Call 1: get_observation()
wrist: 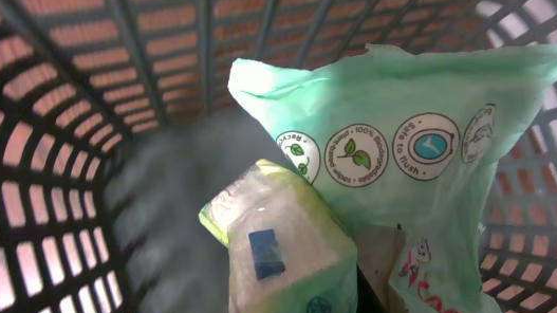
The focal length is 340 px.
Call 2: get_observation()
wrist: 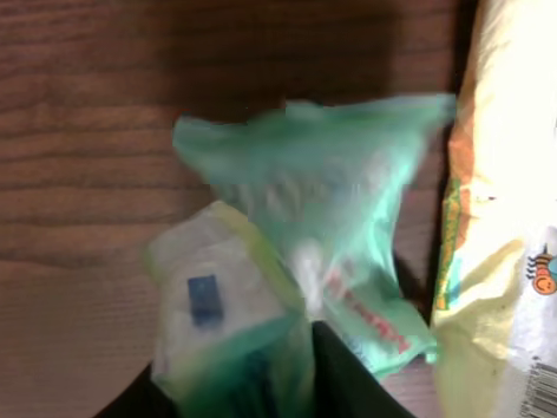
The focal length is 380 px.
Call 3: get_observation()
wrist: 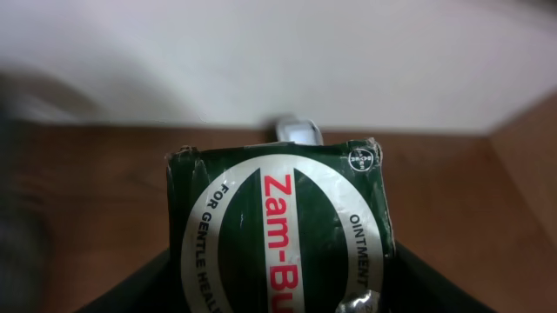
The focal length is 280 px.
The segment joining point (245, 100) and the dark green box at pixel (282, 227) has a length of 443mm.
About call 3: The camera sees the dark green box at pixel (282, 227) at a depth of 77mm.
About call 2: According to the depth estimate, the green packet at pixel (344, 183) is 127mm from the camera.
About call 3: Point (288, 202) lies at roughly 78mm from the camera.
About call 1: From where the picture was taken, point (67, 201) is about 235mm away.
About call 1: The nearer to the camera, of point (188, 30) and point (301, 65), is point (188, 30).
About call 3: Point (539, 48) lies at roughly 572mm from the camera.
